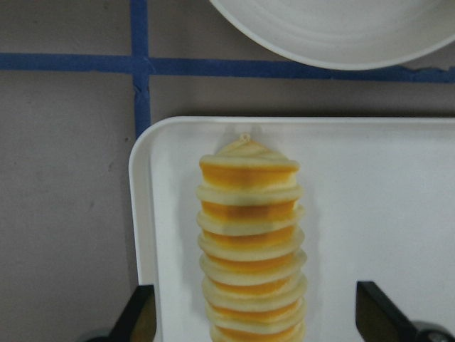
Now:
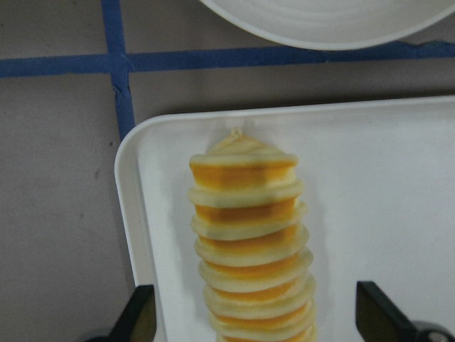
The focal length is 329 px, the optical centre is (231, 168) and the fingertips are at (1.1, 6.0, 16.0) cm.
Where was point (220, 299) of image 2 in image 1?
[217, 291]
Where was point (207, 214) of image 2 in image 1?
[213, 210]
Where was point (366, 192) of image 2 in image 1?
[359, 200]
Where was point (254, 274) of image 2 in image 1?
[252, 269]
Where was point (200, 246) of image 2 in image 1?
[203, 240]
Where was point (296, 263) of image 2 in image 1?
[291, 262]
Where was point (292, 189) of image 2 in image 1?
[292, 192]
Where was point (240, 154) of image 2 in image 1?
[247, 157]
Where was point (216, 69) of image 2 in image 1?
[230, 78]
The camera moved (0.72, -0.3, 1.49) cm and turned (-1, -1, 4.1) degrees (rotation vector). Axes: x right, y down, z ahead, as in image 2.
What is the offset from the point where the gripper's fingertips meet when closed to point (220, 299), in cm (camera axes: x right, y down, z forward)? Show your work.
Match in image 1: (217, 291)
Lens distortion: small
Corrected for the turn = (217, 291) rotated by (1, 1, -4.1) degrees = (231, 285)
Shift in y = 285 - 299 = -14 px
Pixels from centre = 285 - 168 = 117 px
Depth = (focal length · move down - pixels from centre · move ahead) / shift = (329 · (-0.3) - 117 · 1.49) / (-14) = (-98.7 - 174.33) / (-14) = -273.03 / (-14) = 19.5 cm
Right of the camera = (x - centre x) · depth / focal length = (220 - 231) · 19.5 / 329 = -0.7 cm
Down from the camera = (y - centre y) · depth / focal length = (299 - 168) · 19.5 / 329 = 7.8 cm
Offset = (right, down, depth) - fingertips = (-0.7, 7.8, 19.5) - (1.1, 6.0, 16.0) = (-1.8, 1.8, 3.5) cm
Between the fingers? no
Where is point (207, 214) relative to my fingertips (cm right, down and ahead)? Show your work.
Match in image 1: (213, 210)
Lens distortion: small, but the shift is too small to rely on once the turn is undone
Depth ≈ 17.1 cm
Right of the camera = (x - centre x) · depth / focal length = (207 - 231) · 17.1 / 329 = -1.2 cm
Down from the camera = (y - centre y) · depth / focal length = (214 - 168) · 17.1 / 329 = 2.4 cm
Offset = (right, down, depth) - fingertips = (-1.2, 2.4, 17.1) - (1.1, 6.0, 16.0) = (-2.3, -3.6, 1.1) cm
Between the fingers? no
